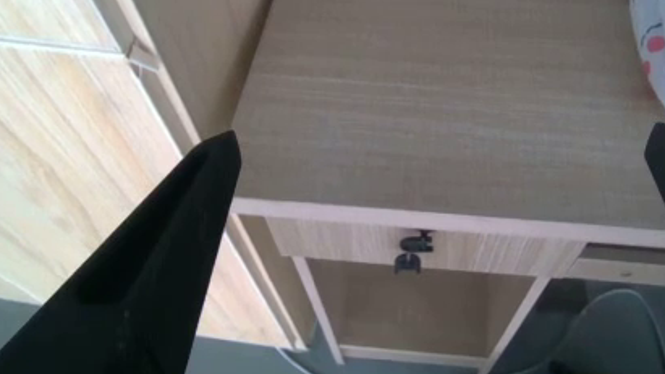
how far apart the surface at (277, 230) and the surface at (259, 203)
Approx. 8.0 centimeters.
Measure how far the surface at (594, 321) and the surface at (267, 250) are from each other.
Approx. 70.2 centimeters.
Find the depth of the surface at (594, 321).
Approx. 102.0 centimeters.
